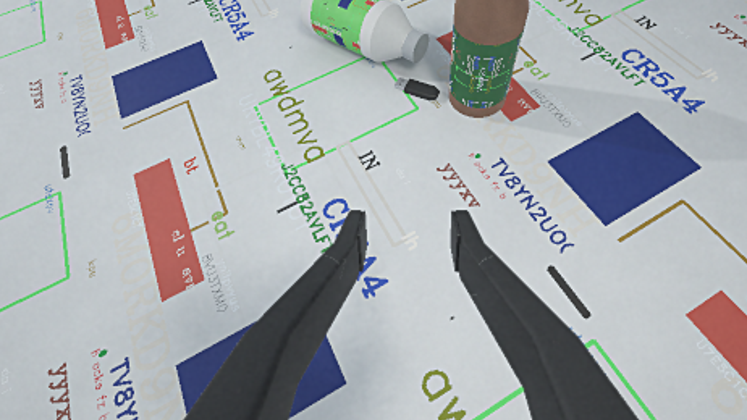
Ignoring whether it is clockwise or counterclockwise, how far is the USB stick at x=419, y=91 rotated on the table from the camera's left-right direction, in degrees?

Approximately 27°.

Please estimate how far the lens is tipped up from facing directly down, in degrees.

Approximately 26°.

